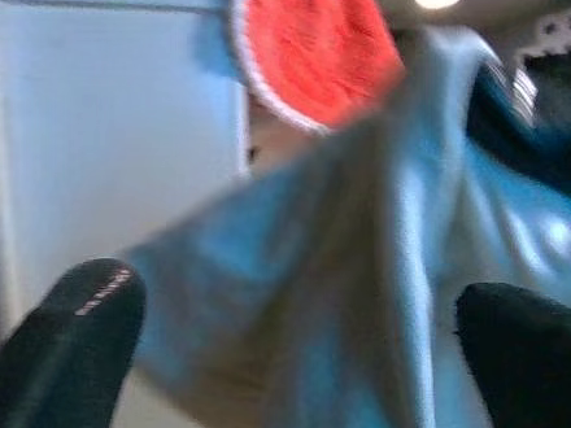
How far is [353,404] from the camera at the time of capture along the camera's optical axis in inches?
3.98

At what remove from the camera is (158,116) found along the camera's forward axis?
0.320 meters

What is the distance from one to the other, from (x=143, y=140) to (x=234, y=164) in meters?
0.058

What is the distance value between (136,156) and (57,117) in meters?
0.050

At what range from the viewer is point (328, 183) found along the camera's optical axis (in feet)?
0.411

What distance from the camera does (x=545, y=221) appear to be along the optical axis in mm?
124

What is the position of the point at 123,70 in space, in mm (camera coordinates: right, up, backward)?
(-96, 85, -313)

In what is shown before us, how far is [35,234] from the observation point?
11.77 inches

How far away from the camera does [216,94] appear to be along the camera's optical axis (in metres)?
0.332

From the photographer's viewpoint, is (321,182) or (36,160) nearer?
(321,182)

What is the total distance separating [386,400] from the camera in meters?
0.099

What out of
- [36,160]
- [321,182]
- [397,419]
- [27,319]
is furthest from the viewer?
[36,160]

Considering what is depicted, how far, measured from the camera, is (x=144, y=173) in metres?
0.317

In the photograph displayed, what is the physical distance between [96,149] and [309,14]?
0.589 feet

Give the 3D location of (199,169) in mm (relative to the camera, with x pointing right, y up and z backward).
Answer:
(-54, 27, -328)

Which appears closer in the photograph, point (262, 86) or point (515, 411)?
point (515, 411)

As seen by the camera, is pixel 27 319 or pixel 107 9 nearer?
pixel 27 319

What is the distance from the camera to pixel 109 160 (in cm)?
31.0

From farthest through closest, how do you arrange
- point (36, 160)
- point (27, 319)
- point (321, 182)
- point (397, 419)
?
point (36, 160)
point (321, 182)
point (397, 419)
point (27, 319)

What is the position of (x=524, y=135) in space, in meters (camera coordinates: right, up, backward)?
(0.053, 0.017, -0.122)

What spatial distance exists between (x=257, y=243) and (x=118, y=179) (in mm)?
202

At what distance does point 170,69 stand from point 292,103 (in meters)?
0.085
